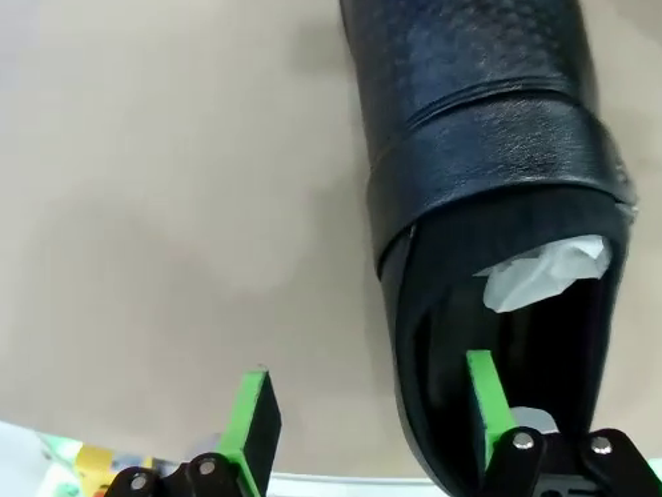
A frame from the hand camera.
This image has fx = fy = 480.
Input: Estimate the camera's range to the spot at pixel (11, 304). Give it in mm.
Output: The camera is separated from the spot at pixel (11, 304) by 223 mm.
Input: Between the spot at pixel (64, 209) and the spot at pixel (525, 69), what's the distance? Give it in mm.
Output: Going straight from the spot at pixel (64, 209) to the spot at pixel (525, 69) covers 200 mm.
Input: Quick one: depth of the spot at pixel (418, 420)? Give it in mm.
Output: The camera sees the spot at pixel (418, 420) at a depth of 135 mm.
Input: what is distance between the spot at pixel (11, 304) and the spot at pixel (505, 256)
Give it in mm.
Output: The direct distance between the spot at pixel (11, 304) and the spot at pixel (505, 256) works out to 247 mm.
